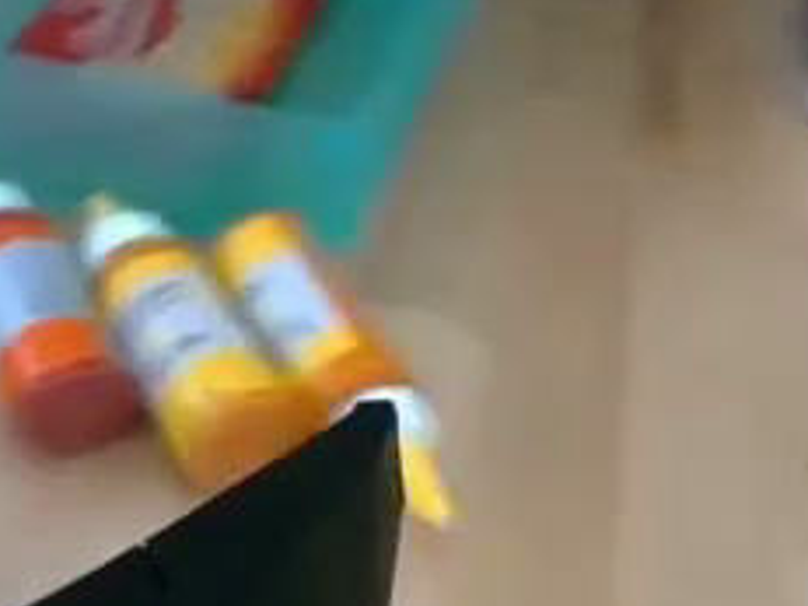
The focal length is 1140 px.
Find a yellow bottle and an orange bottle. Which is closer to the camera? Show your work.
Yellow bottle: pixel (271, 267), depth ≈ 35.4 cm
Orange bottle: pixel (71, 401), depth ≈ 32.1 cm
Comparison: 32.1 < 35.4
Closer: orange bottle
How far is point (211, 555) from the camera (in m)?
0.073
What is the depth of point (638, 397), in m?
0.379
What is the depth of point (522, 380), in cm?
37.9
